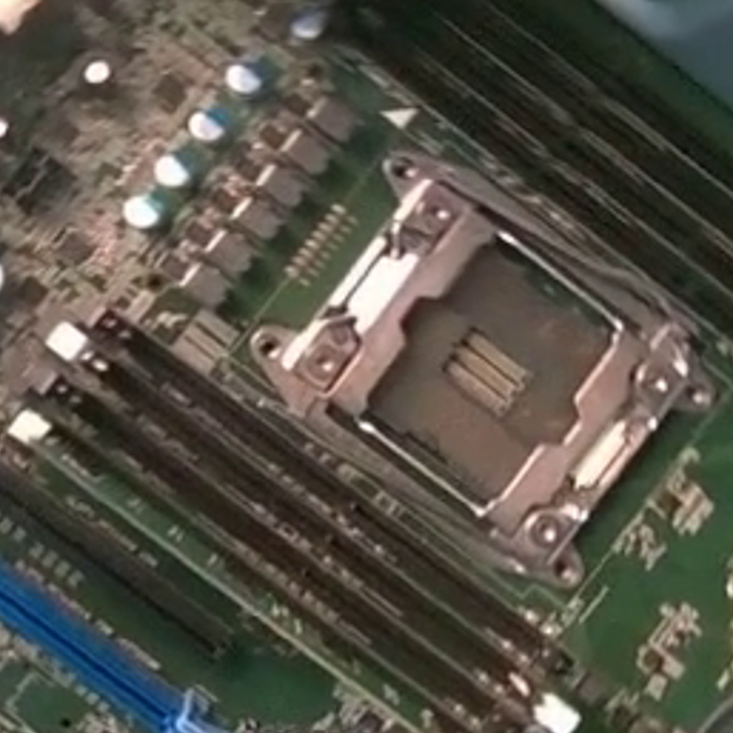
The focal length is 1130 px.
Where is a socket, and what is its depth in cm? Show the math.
Location: (474, 363)
Edges: (358, 264), (628, 465)
Size in pixels = √((628 − 358)² + (465 − 264)²) = 337 px
Real size ≈ 8.4 cm
Depth = focal length × real size / size in pixels = 1130 × 8.4 / 337 = 28.2 cm
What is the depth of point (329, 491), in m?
0.282
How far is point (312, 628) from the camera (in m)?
0.281
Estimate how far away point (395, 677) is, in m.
0.284
